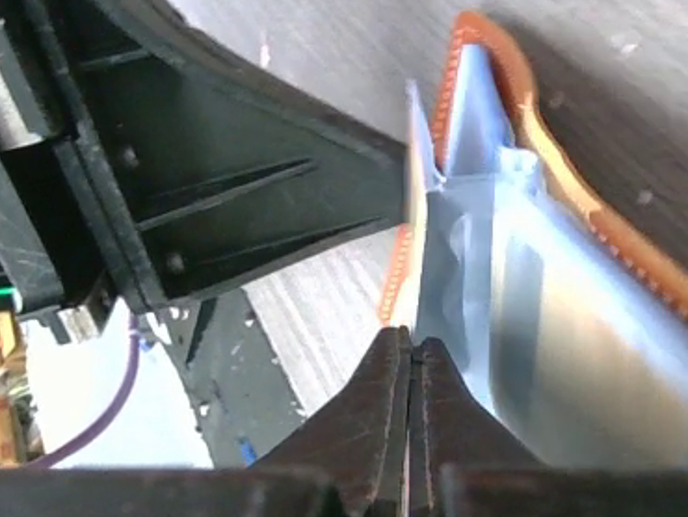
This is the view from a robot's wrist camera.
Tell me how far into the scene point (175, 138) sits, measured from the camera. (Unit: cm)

about 18.3 cm

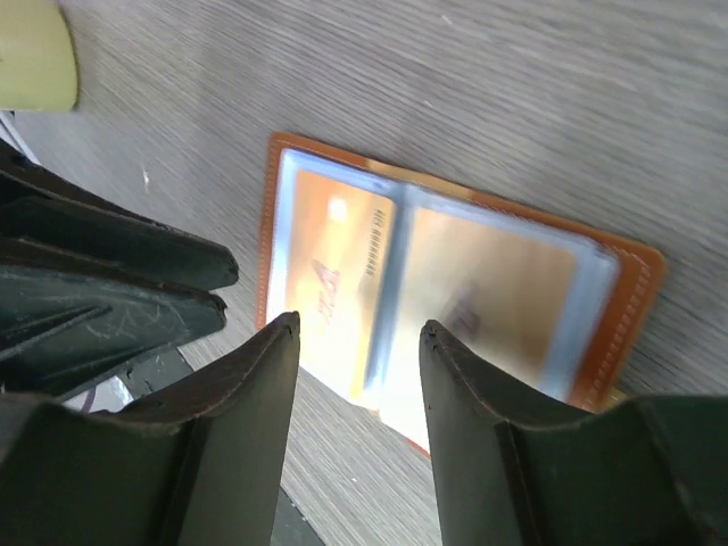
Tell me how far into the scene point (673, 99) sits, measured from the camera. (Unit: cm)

about 10.6 cm

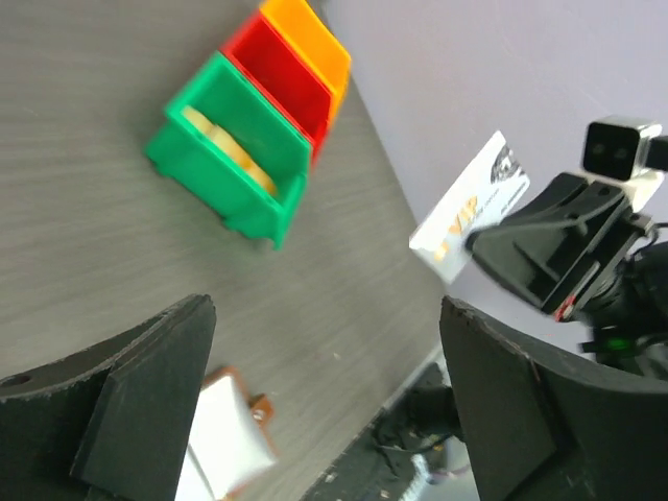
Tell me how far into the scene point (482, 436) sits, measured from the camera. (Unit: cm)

about 10.6 cm

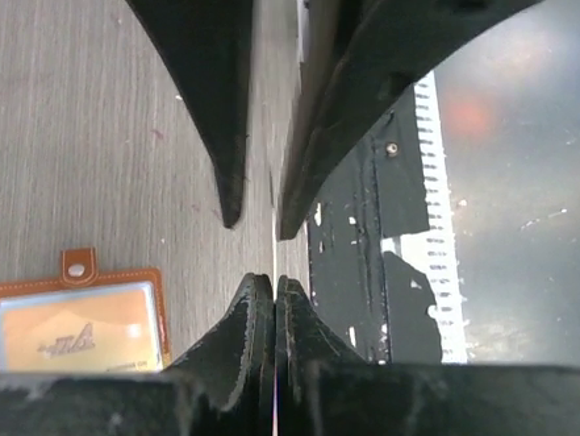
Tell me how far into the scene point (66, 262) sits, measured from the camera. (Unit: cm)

about 32.9 cm

